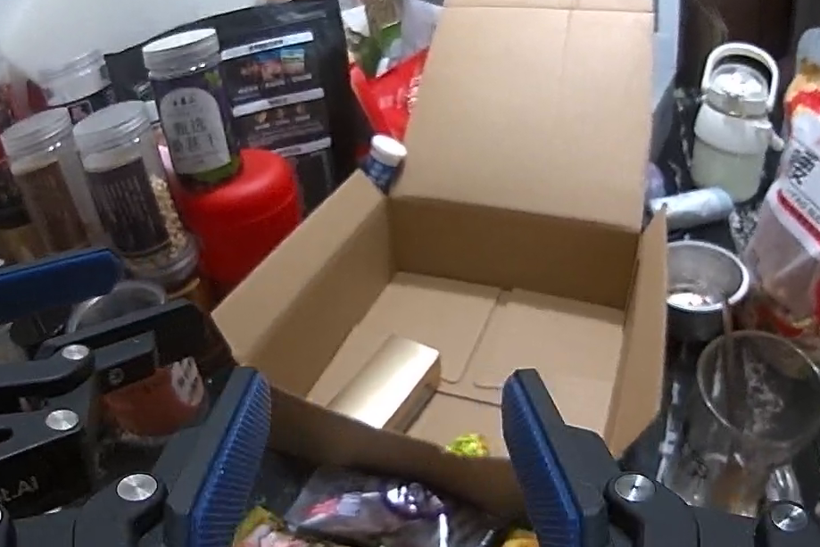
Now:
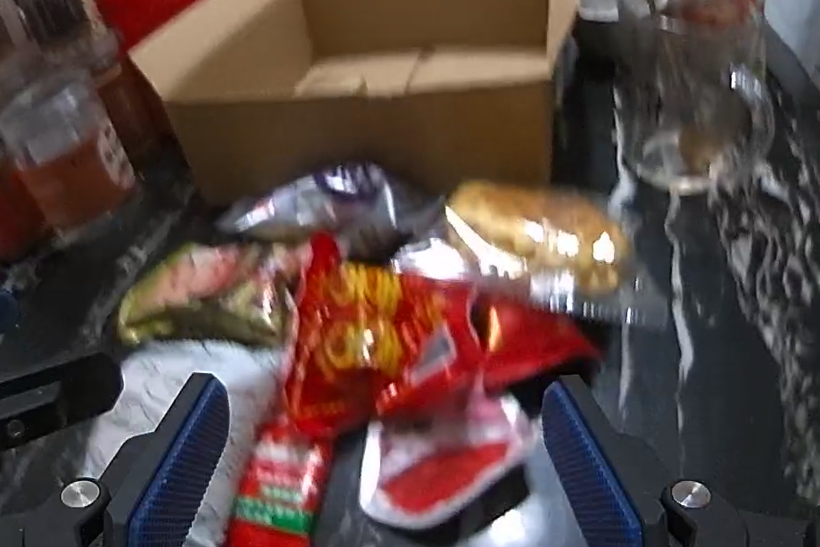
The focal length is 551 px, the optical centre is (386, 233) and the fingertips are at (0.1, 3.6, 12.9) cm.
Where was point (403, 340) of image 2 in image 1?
out of view
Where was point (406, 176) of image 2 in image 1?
[464, 500]
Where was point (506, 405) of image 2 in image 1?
out of view
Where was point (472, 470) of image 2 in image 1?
out of view
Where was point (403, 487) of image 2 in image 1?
out of view
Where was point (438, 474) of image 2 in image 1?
out of view
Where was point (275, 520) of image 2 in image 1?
out of view
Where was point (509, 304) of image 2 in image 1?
out of view
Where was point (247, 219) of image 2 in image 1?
[314, 516]
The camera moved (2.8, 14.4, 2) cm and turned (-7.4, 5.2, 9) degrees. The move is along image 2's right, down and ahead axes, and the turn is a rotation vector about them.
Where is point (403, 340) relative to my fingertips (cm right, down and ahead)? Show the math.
Same point in image 1: out of view, so can't triangulate
Depth ≈ 22.8 cm
Right of the camera = (x − centre x) × depth / focal length = (403 − 386) × 22.8 / 551 = 0.7 cm
Down from the camera = (y − centre y) × depth / focal length = (340 − 233) × 22.8 / 551 = 4.4 cm
Offset = (right, down, depth) − fingertips = (0.7, 4.4, 22.8) − (0.1, 3.6, 12.9) = (0.6, 0.8, 9.9) cm
Between the fingers? no
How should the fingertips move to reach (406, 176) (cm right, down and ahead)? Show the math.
Same point in image 1: (464, 500)
Lens distortion: too large to triangulate
Depth ≈ 30.8 cm
Right of the camera = (x − centre x) × depth / focal length = (406 − 386) × 30.8 / 551 = 1.1 cm
Down from the camera = (y − centre y) × depth / focal length = (176 − 233) × 30.8 / 551 = -3.2 cm
Offset = (right, down, depth) − fingertips = (1.1, -3.2, 30.8) − (0.1, 3.6, 12.9) = (1.0, -6.8, 17.9) cm
Between the fingers? no
